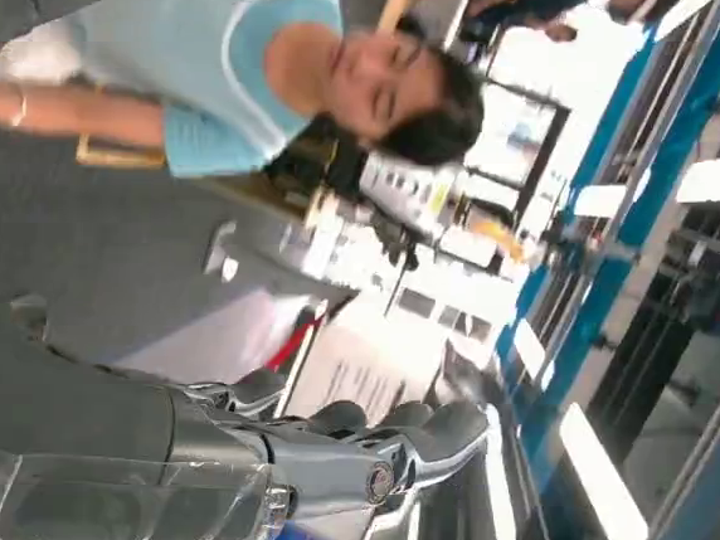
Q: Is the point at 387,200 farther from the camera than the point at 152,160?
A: nope
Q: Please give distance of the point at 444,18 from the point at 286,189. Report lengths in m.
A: 1.26
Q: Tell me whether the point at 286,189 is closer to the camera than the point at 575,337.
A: yep
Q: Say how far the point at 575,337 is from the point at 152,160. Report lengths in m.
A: 3.27
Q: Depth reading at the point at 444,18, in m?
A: 2.67
